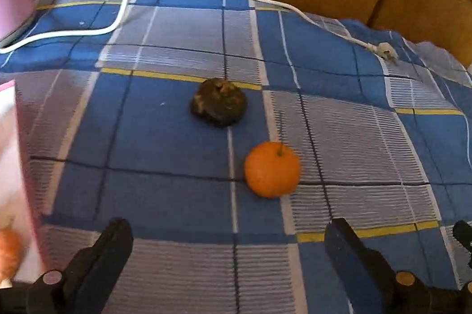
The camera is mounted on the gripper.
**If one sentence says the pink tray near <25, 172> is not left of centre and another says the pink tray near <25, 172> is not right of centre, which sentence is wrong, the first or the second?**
The first

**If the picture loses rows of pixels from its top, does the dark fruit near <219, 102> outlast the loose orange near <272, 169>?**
No

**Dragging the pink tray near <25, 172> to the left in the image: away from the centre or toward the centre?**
Away from the centre

